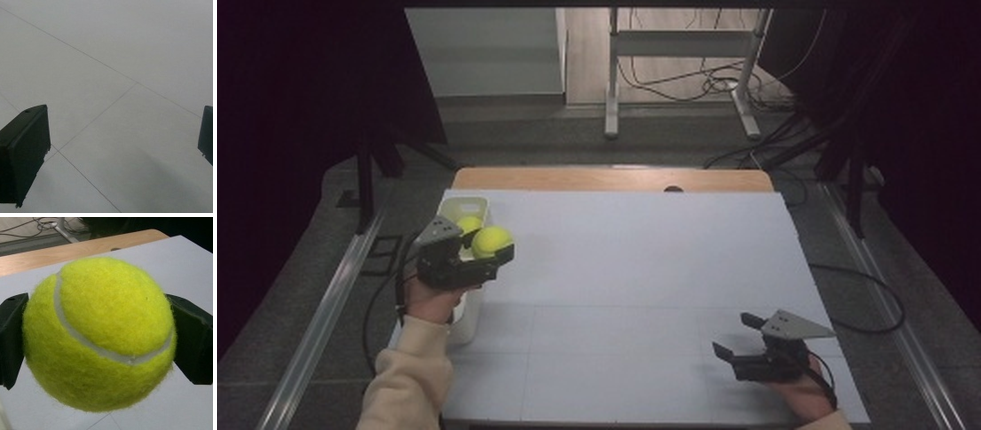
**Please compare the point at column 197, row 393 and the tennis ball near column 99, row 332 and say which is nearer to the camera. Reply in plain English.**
When the point at column 197, row 393 and the tennis ball near column 99, row 332 are compared by distance to the camera, the closer is the tennis ball near column 99, row 332.

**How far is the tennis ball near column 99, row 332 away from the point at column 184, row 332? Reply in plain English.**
distance from the tennis ball near column 99, row 332 to the point at column 184, row 332 is roughly 50 mm

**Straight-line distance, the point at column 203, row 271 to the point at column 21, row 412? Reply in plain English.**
As the crow flies, the point at column 203, row 271 to the point at column 21, row 412 is 523 mm.

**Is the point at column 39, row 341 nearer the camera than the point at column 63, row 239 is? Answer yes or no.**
Yes.

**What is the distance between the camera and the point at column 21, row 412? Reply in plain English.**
Along the camera's viewing axis, the point at column 21, row 412 is 203 mm out.

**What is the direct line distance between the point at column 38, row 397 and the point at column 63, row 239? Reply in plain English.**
The segment joining the point at column 38, row 397 and the point at column 63, row 239 has a length of 1945 mm.

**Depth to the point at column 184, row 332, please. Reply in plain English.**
Seen from the camera, the point at column 184, row 332 lies at a depth of 89 mm.

